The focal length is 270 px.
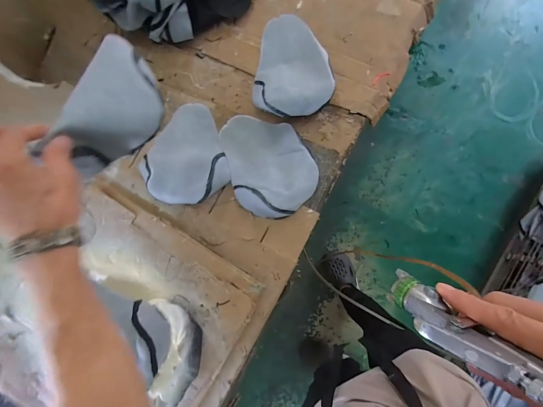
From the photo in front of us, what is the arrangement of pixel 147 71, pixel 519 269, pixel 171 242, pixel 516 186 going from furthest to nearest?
pixel 516 186 > pixel 519 269 > pixel 171 242 > pixel 147 71

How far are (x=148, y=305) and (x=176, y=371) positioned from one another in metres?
0.144

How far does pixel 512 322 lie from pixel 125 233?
695 mm

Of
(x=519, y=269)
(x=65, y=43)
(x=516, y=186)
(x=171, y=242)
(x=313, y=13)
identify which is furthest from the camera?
(x=516, y=186)

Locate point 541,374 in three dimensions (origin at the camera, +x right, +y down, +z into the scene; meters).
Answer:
(0.166, 0.105, 0.166)

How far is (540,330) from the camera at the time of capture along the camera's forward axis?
17.7cm

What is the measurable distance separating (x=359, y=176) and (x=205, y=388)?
1091mm

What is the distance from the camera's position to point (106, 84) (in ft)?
1.134

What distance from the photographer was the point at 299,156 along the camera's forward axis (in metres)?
0.627

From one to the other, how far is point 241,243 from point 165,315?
0.217 m

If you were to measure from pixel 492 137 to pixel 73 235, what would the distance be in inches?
67.47

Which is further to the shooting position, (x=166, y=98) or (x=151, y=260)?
(x=166, y=98)

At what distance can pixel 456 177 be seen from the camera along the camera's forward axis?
4.293 feet

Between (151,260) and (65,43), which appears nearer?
(151,260)

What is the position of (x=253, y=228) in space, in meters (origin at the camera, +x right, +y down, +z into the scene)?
(-0.042, 0.058, 0.637)

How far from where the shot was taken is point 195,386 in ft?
2.024

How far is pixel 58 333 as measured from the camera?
0.819 ft

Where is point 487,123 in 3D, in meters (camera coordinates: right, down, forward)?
(1.076, -0.402, 1.352)

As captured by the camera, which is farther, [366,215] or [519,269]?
[366,215]

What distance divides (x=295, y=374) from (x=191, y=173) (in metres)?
1.182

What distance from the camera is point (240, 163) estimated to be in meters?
0.658

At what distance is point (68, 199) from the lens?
0.893ft

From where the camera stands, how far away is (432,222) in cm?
128.3
